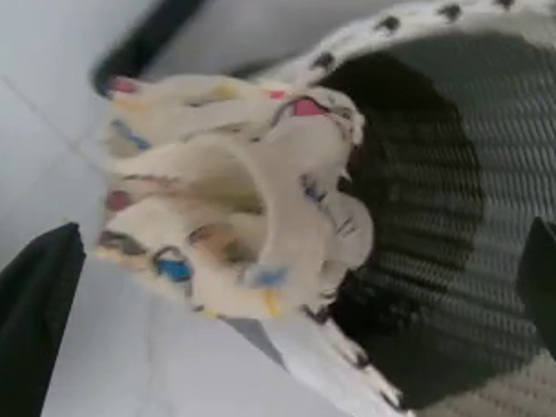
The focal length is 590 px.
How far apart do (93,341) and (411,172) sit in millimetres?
431

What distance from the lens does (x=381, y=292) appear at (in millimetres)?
727

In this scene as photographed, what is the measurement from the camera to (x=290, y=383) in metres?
0.778

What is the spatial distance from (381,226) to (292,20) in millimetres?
284

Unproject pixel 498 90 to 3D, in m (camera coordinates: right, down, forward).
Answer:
(0.212, -0.113, 0.586)

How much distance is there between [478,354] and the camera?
1.896ft

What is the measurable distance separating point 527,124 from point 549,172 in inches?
2.41

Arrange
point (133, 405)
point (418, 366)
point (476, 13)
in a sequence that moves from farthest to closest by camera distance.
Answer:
point (133, 405) → point (418, 366) → point (476, 13)

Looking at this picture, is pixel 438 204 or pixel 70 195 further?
pixel 438 204

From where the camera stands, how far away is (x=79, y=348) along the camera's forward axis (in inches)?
24.94

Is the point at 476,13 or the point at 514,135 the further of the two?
the point at 514,135

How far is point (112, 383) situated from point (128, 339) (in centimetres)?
5.3

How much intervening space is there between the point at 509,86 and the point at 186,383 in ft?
1.582

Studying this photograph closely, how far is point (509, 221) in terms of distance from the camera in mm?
690

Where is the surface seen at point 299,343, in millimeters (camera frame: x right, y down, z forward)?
(12, 75, 324)

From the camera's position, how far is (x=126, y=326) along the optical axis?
65.8cm

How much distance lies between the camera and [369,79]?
0.653m

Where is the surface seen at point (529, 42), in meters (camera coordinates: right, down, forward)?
(0.197, -0.129, 0.479)

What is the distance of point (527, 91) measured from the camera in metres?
0.567

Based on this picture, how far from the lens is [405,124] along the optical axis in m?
0.709

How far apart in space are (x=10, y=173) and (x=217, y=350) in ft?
1.037

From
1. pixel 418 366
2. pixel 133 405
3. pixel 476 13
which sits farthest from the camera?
pixel 133 405
